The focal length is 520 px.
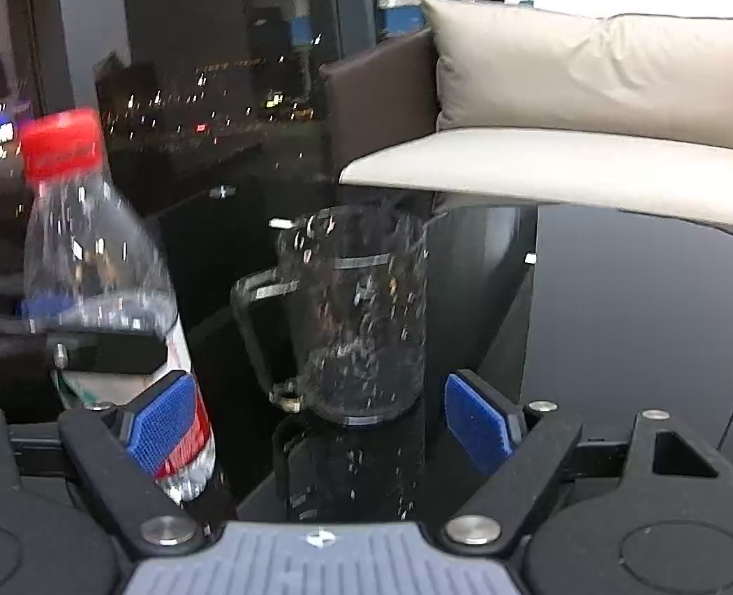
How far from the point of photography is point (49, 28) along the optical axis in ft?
3.276

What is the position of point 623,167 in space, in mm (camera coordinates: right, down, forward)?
(469, -227, 841)

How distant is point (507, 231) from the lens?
513 millimetres

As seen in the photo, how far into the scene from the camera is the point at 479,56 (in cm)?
121.3

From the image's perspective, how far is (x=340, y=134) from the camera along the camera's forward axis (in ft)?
3.257

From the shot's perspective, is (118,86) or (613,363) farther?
(118,86)

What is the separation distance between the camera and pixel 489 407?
0.352 ft

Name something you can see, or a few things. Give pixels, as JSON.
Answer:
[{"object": "clear glass mug", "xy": [354, 313]}]

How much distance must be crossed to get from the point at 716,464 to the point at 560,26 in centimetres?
133.4

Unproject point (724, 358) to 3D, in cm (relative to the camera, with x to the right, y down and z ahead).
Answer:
(24.0, 4.4, 28.6)

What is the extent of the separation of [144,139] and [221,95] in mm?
382

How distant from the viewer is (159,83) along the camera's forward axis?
4.748ft

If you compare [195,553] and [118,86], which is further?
[118,86]

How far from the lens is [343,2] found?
6.548 feet

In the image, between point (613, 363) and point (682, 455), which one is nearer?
point (682, 455)

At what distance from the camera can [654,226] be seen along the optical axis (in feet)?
1.632

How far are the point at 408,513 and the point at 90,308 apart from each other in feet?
0.517

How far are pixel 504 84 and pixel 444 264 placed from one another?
946 millimetres
